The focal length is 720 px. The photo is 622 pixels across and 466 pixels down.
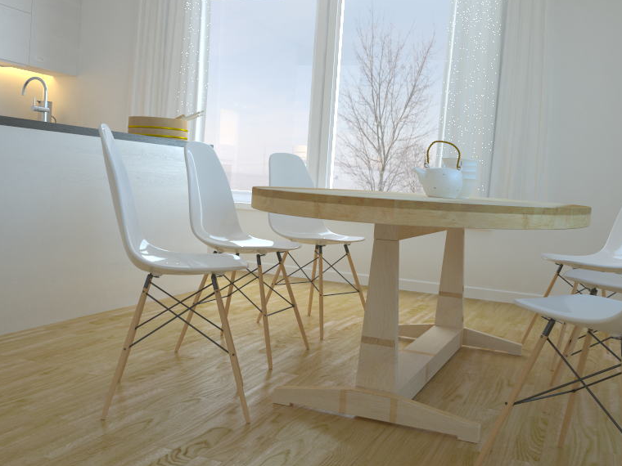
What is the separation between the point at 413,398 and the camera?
8.67ft

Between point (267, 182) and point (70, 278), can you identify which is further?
point (267, 182)

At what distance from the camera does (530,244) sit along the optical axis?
5.01 metres

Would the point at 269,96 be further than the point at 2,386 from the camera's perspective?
Yes

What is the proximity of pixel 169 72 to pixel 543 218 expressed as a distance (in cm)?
438

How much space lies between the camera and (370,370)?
2.38 meters

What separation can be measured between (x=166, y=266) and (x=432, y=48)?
12.1ft

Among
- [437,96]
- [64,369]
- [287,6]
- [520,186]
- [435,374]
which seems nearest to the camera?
[64,369]

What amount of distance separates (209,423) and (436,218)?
0.94 m

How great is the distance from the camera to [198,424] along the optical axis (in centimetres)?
221

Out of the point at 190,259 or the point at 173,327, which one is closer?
the point at 190,259

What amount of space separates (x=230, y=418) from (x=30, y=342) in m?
1.21

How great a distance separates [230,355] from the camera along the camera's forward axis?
2270 millimetres

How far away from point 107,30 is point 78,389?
451 cm

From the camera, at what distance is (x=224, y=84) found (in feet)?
19.4

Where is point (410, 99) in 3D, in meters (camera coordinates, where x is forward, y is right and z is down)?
(5.36, 0.74, -0.99)

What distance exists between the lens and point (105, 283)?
3.79 metres

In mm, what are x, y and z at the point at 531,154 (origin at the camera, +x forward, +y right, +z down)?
(4914, 1483, -533)

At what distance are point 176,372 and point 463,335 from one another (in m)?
1.47

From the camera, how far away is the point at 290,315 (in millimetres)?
4063

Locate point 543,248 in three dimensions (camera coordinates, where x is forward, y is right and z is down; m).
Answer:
(4.99, 1.57, 0.10)

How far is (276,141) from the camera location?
18.9ft

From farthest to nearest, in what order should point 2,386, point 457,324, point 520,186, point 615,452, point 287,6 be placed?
point 287,6, point 520,186, point 457,324, point 2,386, point 615,452
